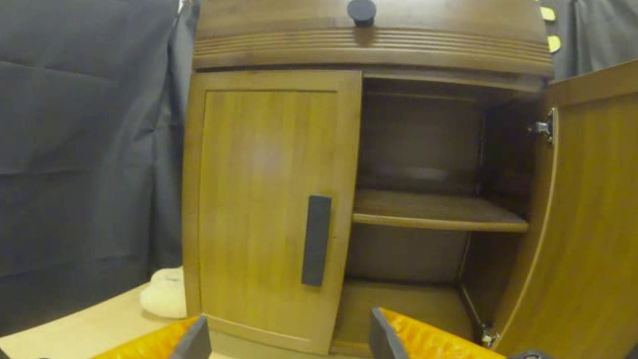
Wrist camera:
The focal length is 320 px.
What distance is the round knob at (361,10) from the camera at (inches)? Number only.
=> 13.3
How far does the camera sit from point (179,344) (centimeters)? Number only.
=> 10.3
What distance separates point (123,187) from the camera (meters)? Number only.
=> 1.021
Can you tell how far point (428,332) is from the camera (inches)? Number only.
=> 4.4
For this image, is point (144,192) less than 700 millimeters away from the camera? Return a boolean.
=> False
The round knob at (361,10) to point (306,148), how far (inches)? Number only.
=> 8.4
